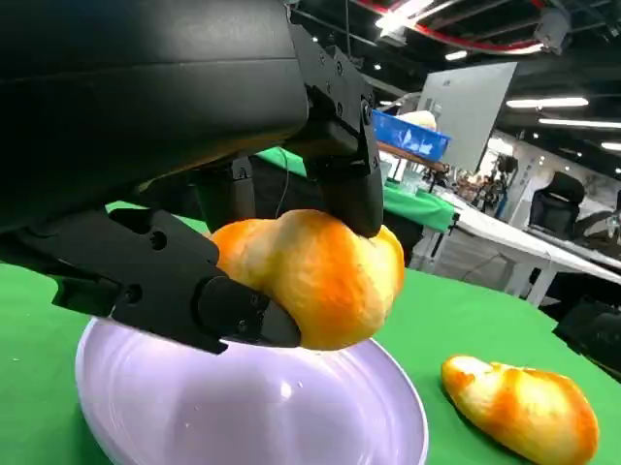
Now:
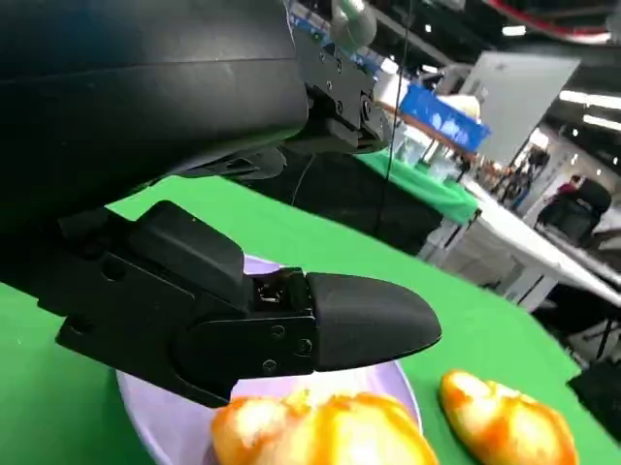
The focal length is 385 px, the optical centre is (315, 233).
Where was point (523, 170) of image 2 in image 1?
[496, 179]
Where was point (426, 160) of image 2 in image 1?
[397, 178]
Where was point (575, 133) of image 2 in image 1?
[536, 136]
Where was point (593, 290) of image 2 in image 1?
[587, 270]
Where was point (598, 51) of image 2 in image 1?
[536, 60]
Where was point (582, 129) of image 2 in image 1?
[541, 131]
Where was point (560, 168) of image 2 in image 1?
[530, 170]
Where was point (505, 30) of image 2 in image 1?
[448, 57]
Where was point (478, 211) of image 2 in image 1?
[456, 215]
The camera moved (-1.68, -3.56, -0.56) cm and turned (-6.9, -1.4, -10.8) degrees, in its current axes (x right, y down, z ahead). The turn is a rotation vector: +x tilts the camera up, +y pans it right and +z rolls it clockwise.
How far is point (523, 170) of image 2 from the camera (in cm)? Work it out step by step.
Same point in image 1: (496, 179)
Lens distortion: small
Corrected for the turn = (496, 179) rotated by (6.9, 1.4, 10.8) degrees = (523, 167)
Disparity in y = 167 - 170 = -3 px, too small to triangulate
Depth ≈ 519.6 cm
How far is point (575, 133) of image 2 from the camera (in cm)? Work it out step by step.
Same point in image 1: (536, 136)
Lens distortion: small
Corrected for the turn = (536, 136) rotated by (6.9, 1.4, 10.8) degrees = (576, 130)
Disparity in y = 130 - 133 = -3 px, too small to triangulate
Depth ≈ 501.7 cm
